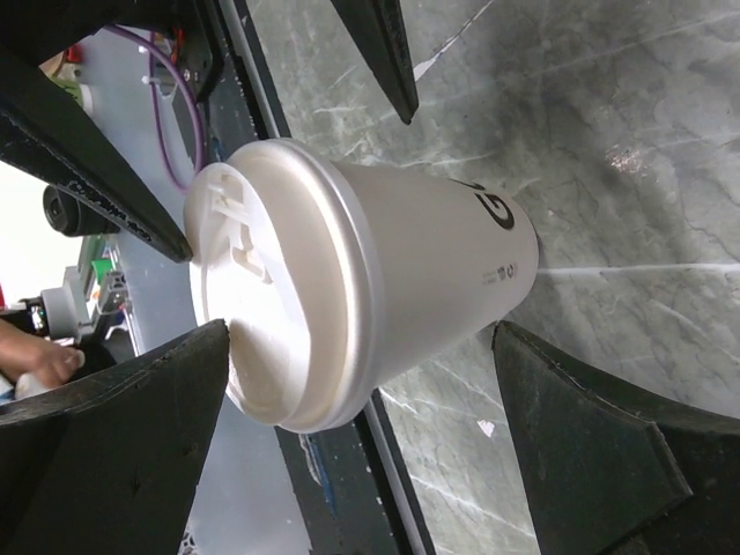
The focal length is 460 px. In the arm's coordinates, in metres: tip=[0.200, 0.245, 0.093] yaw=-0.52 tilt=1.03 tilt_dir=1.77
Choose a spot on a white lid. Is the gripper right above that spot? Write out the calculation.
White lid: at (275, 268)
Going straight down, the gripper lands at: (362, 331)
Offset right in the picture ≈ 0.011 m, ignoring height (the point only appears left of the landing spot because of the viewpoint)
Offset up in the picture ≈ 0.026 m
Picture right, in the arm's axes = (cos(yaw), sin(yaw)) = (cos(-0.52), sin(-0.52)) = (0.868, -0.497)
Picture up, in the arm's axes = (-sin(yaw), cos(yaw)) = (0.497, 0.868)
Move = offset right * picture right + offset up * picture up = 0.011 * (0.868, -0.497) + 0.026 * (0.497, 0.868) = (0.022, 0.017) m
Target = tip + move = (0.200, 0.245) + (0.022, 0.017) = (0.222, 0.262) m
Length of the move = sqrt(0.022^2 + 0.017^2) = 0.028 m
Lined up (within 0.02 m)? 0.028 >= 0.02, so no
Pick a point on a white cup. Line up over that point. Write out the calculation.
White cup: at (345, 272)
Going straight down, the gripper lands at: (362, 331)
Offset right in the picture ≈ 0.025 m, ignoring height (the point only appears left of the landing spot because of the viewpoint)
Offset up in the picture ≈ 0.025 m
Picture right, in the arm's axes = (cos(yaw), sin(yaw)) = (cos(-0.52), sin(-0.52)) = (0.868, -0.497)
Picture up, in the arm's axes = (-sin(yaw), cos(yaw)) = (0.497, 0.868)
Move = offset right * picture right + offset up * picture up = 0.025 * (0.868, -0.497) + 0.025 * (0.497, 0.868) = (0.034, 0.009) m
Target = tip + move = (0.200, 0.245) + (0.034, 0.009) = (0.234, 0.254) m
Length of the move = sqrt(0.034^2 + 0.009^2) = 0.035 m
Lined up before the move (within 0.02 m)? 0.035 >= 0.02, so no
